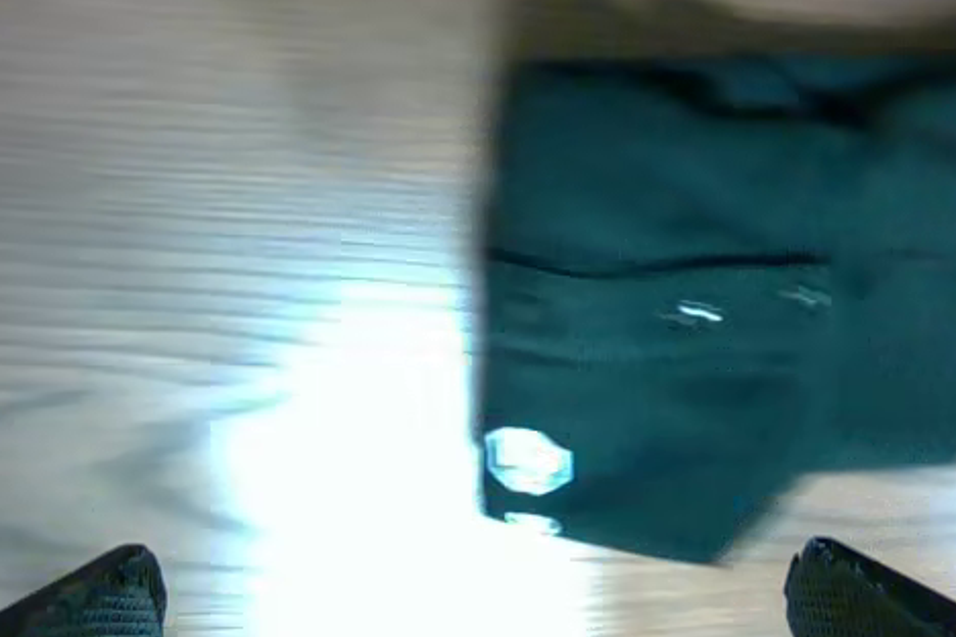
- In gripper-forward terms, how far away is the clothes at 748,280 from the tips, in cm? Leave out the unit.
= 11.6
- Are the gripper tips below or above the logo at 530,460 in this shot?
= below
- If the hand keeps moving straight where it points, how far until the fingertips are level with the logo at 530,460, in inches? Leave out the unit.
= 4.3
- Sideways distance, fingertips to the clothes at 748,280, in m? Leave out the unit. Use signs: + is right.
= +0.082
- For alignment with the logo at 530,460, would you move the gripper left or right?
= right
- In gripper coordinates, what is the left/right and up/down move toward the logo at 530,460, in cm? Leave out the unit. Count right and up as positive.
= [+1.8, -5.8]
